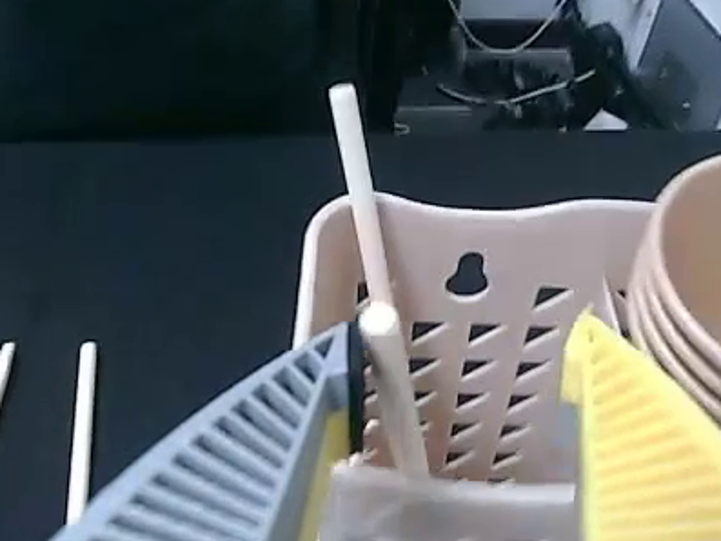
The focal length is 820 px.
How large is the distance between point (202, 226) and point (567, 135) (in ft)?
0.70

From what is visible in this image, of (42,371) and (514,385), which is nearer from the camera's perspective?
(514,385)

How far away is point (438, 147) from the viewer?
455 millimetres

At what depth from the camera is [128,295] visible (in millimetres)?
379

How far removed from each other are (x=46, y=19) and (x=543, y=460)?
487mm

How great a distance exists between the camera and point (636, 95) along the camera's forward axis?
156.6 centimetres

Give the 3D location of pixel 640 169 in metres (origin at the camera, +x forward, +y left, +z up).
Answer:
(0.448, -0.155, 0.056)

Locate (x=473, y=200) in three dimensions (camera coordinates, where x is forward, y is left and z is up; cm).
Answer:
(42.8, -5.9, 3.6)

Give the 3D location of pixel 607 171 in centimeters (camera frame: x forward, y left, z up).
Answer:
(44.6, -13.6, 5.4)

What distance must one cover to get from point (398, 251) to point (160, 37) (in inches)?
18.54

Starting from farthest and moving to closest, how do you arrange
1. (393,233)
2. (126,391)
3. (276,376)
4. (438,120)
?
1. (438,120)
2. (126,391)
3. (393,233)
4. (276,376)

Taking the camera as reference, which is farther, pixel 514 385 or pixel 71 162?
pixel 71 162

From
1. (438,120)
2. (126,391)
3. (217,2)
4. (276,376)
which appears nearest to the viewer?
(276,376)

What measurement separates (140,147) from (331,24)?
13.23 inches

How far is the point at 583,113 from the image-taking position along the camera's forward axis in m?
1.63

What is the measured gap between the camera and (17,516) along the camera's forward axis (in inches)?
12.23

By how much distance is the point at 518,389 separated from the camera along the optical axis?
0.25m

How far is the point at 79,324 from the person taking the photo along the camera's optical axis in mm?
368

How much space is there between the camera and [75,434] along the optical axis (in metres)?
0.33

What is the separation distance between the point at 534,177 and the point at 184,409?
0.722ft

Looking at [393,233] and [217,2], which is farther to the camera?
[217,2]

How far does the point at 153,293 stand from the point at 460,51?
1.51m

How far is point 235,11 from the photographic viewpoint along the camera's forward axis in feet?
2.04
